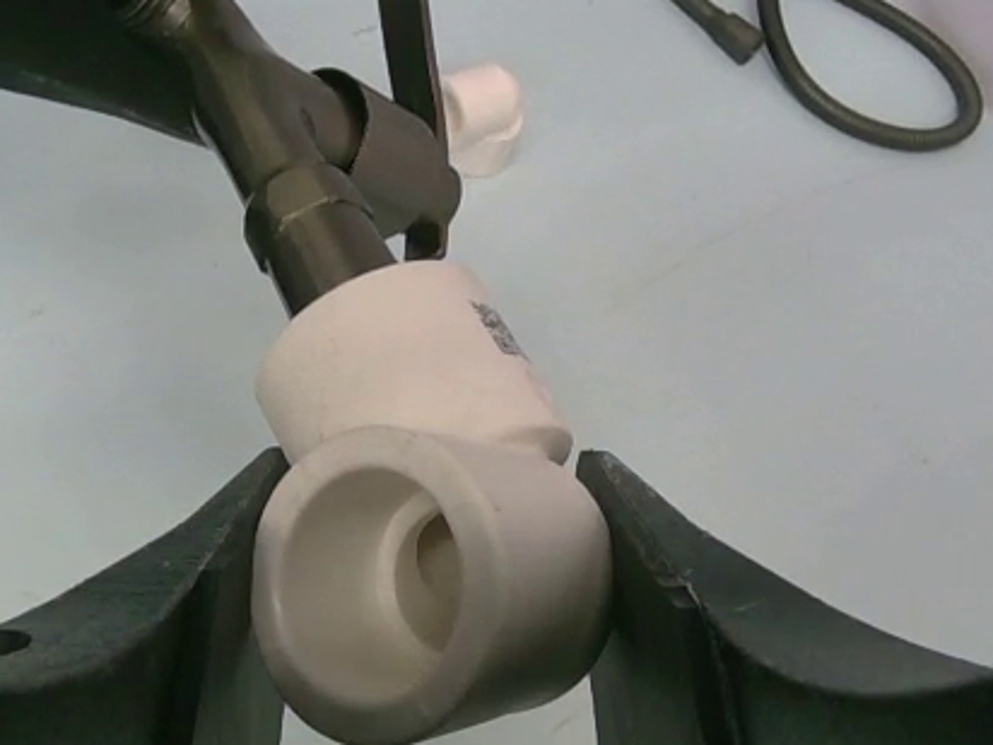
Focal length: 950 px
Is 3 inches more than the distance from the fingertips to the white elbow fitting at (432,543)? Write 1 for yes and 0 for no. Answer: 1
